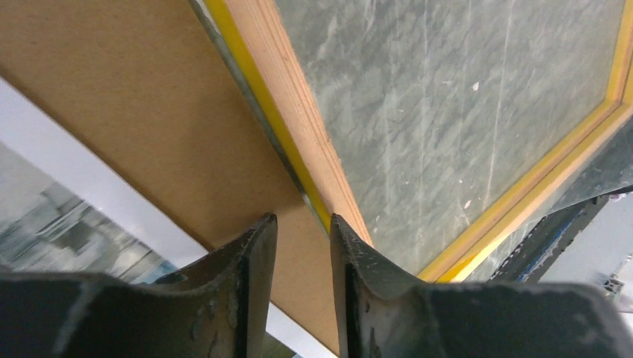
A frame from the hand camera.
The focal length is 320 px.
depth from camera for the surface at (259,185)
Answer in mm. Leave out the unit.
145
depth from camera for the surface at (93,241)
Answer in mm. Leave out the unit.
114
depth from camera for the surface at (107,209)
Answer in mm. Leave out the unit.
112
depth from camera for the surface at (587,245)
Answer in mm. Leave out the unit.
491
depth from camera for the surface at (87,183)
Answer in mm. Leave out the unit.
106
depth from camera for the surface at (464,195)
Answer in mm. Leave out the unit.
247
